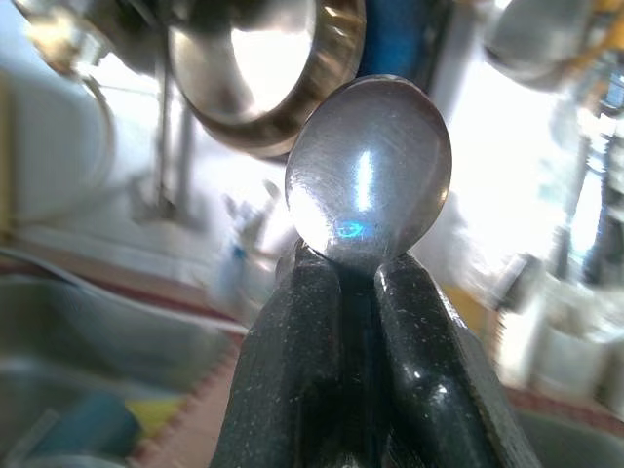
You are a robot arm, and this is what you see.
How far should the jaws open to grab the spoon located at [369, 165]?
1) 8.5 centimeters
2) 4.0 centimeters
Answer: 2
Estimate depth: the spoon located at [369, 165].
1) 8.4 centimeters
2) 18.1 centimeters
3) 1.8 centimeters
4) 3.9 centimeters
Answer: 1
